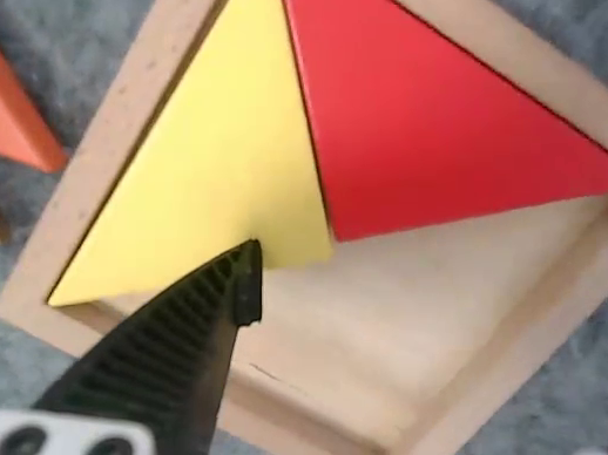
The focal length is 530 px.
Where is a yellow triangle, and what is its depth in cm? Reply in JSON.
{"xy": [222, 174], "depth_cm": 13.2}
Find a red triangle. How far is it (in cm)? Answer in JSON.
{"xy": [429, 138], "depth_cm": 12.3}
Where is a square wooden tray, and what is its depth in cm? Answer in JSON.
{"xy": [389, 348], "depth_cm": 14.9}
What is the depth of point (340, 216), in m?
0.130
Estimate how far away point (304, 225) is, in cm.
13.5
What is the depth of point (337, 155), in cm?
12.5
